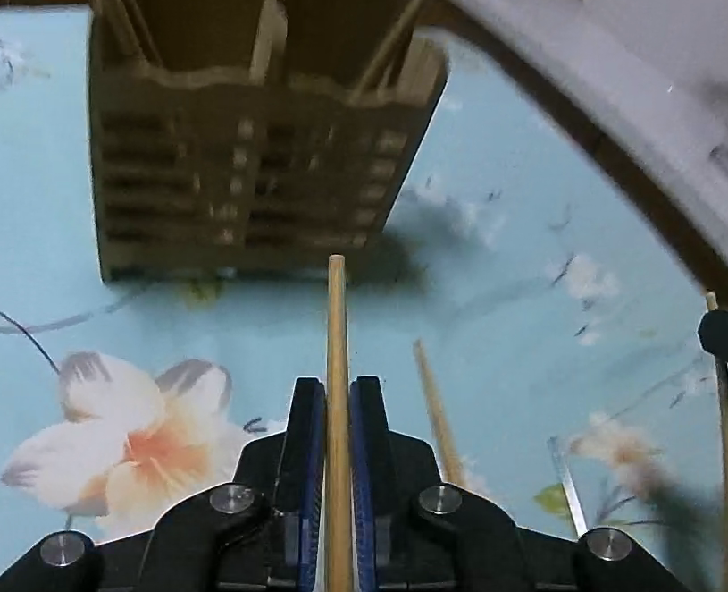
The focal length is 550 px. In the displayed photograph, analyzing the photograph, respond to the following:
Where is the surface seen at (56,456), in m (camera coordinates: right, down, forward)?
(-0.123, 0.067, 0.192)

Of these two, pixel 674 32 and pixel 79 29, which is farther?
pixel 674 32

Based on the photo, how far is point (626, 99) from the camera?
547mm

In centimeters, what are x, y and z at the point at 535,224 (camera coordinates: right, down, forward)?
(13.1, -5.3, 40.5)

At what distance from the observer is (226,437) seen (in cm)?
22.5

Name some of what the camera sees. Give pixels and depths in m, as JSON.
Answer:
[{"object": "wooden chopstick", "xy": [335, 347], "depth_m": 0.137}]

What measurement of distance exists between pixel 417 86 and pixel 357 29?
53 mm

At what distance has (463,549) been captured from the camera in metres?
0.067

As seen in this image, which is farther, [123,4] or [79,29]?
[79,29]

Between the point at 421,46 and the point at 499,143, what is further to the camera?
the point at 499,143

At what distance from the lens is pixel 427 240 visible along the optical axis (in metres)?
0.352

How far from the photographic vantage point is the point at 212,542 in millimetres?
67

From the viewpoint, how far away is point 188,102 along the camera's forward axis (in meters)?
0.197

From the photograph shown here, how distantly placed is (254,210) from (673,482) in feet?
0.921

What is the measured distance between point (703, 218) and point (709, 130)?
27.0 centimetres

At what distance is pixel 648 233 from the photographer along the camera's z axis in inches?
18.07

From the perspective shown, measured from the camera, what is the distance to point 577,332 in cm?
33.8

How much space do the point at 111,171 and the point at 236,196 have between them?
58mm
